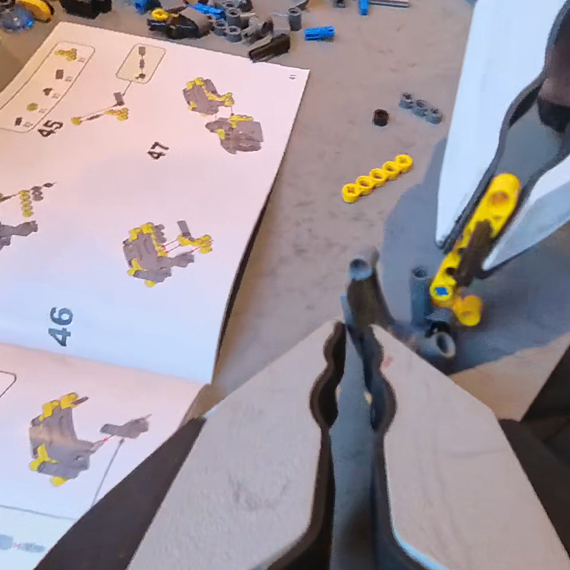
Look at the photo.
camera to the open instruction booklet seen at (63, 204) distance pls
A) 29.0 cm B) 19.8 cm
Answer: B
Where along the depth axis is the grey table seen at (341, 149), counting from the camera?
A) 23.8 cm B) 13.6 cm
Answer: A
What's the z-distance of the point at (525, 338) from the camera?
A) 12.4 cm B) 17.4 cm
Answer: B
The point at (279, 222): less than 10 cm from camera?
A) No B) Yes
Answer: A
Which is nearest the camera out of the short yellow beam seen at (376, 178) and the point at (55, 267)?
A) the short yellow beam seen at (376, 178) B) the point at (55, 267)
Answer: B
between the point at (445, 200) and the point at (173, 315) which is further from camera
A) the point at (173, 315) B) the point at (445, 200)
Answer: A
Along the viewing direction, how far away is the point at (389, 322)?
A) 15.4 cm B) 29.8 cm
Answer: A
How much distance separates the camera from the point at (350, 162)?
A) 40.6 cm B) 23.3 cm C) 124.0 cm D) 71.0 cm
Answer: B
